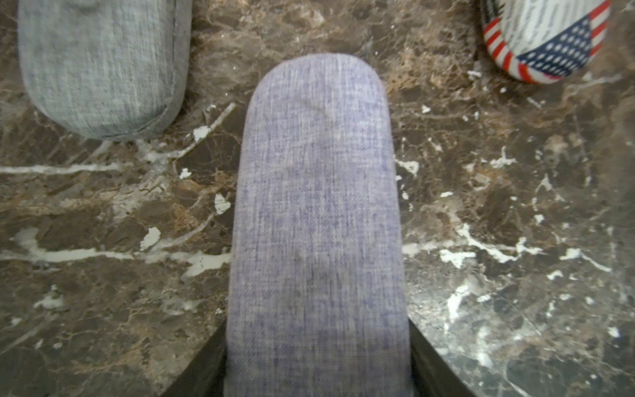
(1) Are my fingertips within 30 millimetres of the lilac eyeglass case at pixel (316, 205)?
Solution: No.
